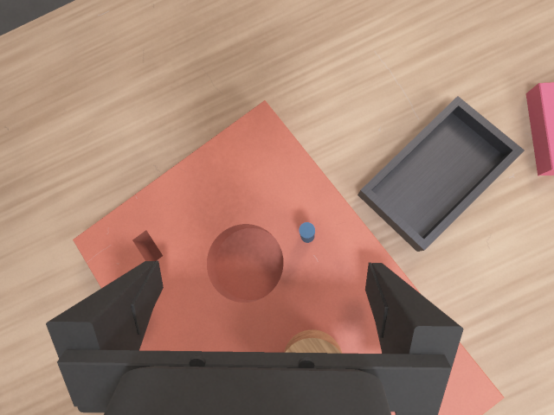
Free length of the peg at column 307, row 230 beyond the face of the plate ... 2.7cm
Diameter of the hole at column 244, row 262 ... 4.2cm
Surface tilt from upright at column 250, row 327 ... 90 degrees
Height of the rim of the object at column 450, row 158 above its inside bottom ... 1.0cm
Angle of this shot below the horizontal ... 78 degrees
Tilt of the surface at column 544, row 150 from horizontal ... 89 degrees
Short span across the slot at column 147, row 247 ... 1.0cm
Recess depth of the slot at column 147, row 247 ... 1.3cm
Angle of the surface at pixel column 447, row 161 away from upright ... 90 degrees
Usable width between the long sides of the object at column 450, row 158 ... 3.9cm
